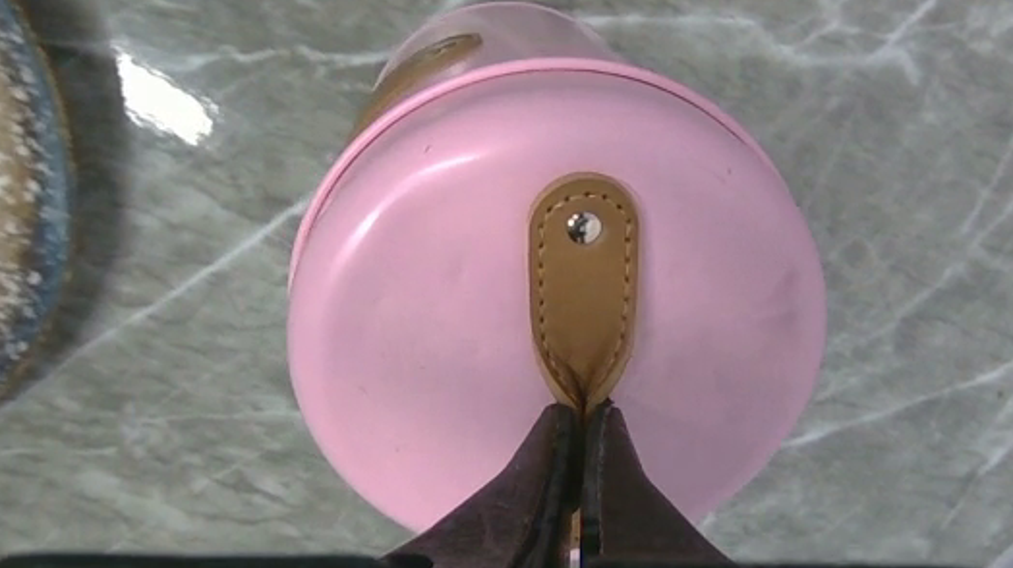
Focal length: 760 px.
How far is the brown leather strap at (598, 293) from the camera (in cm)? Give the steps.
Actual size ≈ 1.8 cm
Edges: (532, 293), (636, 293)
Apparent size = 636 - 532 = 104 px
Distance = focal length × actual size / apparent size = 760 × 1.8 / 104 = 13.2 cm
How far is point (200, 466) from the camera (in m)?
0.328
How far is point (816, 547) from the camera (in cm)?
40.2
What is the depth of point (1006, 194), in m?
0.326
